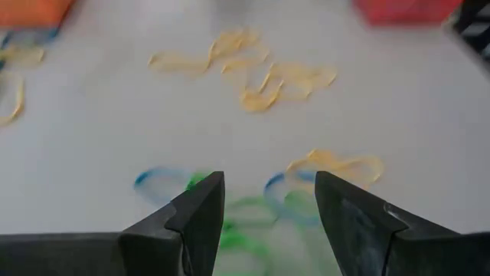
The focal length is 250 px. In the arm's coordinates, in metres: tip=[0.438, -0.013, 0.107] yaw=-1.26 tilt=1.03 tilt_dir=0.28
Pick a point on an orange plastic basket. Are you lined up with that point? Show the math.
Orange plastic basket: at (23, 12)
Spot straight below the gripper: (254, 251)
Gap right in the picture ≈ -0.305 m
Gap up in the picture ≈ 0.285 m
Picture right, in the arm's axes = (cos(yaw), sin(yaw)) = (cos(-1.26), sin(-1.26)) = (0.306, -0.952)
Picture up, in the arm's axes = (-sin(yaw), cos(yaw)) = (0.952, 0.306)
Move = gap right × picture right + gap up × picture up = -0.305 × (0.306, -0.952) + 0.285 × (0.952, 0.306) = (0.178, 0.378) m
Target = tip + move = (0.438, -0.013) + (0.178, 0.378) = (0.616, 0.365) m
Length of the move = √(0.178² + 0.378²) = 0.418 m
Lined up (within 0.02 m)? 0.418 ≥ 0.02, so no
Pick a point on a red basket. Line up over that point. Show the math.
Red basket: at (383, 11)
Spot straight below the gripper: (254, 251)
Gap right in the picture ≈ 0.201 m
Gap up in the picture ≈ 0.331 m
Picture right, in the arm's axes = (cos(yaw), sin(yaw)) = (cos(-1.26), sin(-1.26)) = (0.306, -0.952)
Picture up, in the arm's axes = (-sin(yaw), cos(yaw)) = (0.952, 0.306)
Move = gap right × picture right + gap up × picture up = 0.201 × (0.306, -0.952) + 0.331 × (0.952, 0.306) = (0.377, -0.090) m
Target = tip + move = (0.438, -0.013) + (0.377, -0.090) = (0.815, -0.103) m
Length of the move = √(0.377² + (-0.090)²) = 0.388 m
Already lined up (within 0.02 m)? 0.388 ≥ 0.02, so no
